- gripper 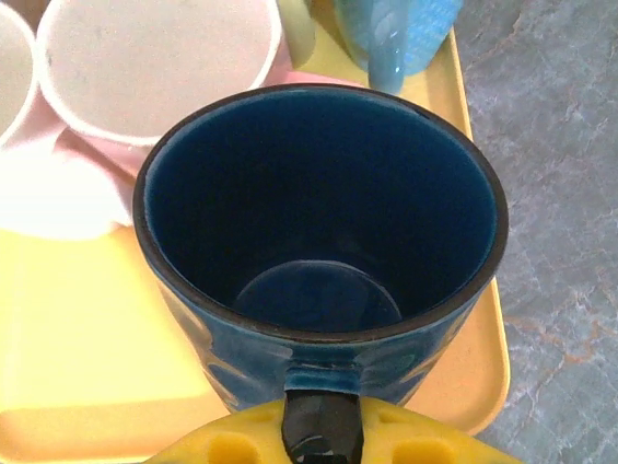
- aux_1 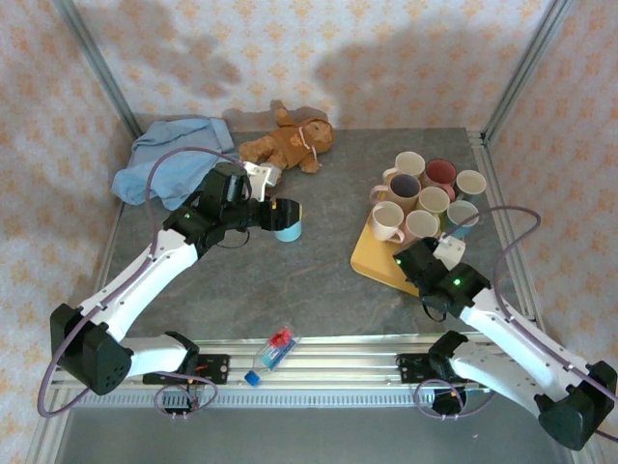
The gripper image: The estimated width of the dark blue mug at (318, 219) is 8.0 centimetres.
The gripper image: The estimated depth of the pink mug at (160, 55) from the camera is 15.1 centimetres.
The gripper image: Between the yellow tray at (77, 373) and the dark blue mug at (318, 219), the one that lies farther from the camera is the yellow tray.
